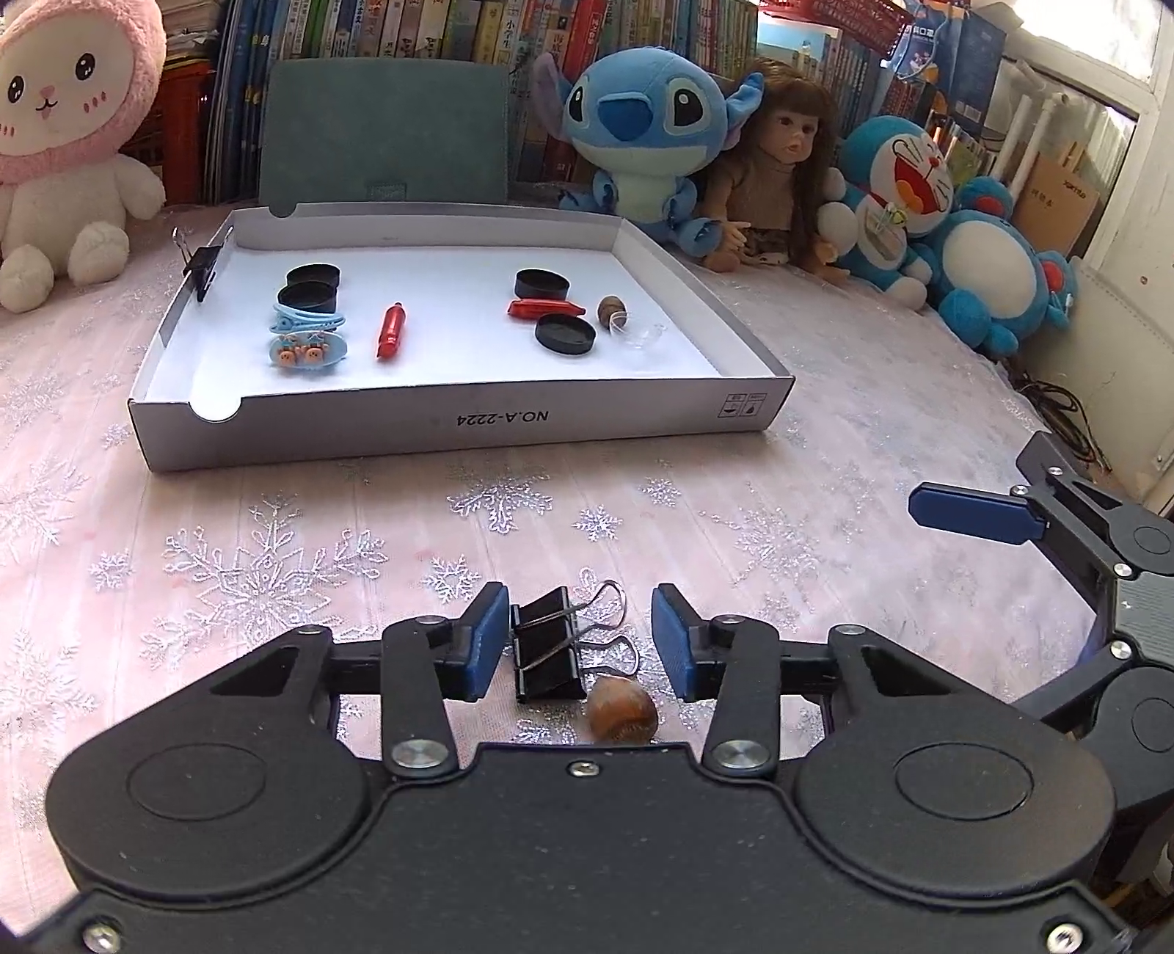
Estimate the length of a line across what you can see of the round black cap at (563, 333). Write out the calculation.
Actual span ≈ 3.4 cm
Opposite edges: (535, 326), (594, 341)
Span in the image = sqrt((594 - 535)^2 + (341 - 326)^2) = 61 px
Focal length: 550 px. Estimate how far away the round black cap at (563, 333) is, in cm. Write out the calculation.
Depth = focal length * actual span / span in the image = 550 * 3.4 / 61 = 30.7 cm
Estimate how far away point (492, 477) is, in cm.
21.6
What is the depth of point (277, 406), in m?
0.172
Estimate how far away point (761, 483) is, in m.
0.257
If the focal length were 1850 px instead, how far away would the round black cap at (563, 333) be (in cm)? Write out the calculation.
Depth = focal length * actual span / span in the image = 1850 * 3.4 / 61 = 103.1 cm
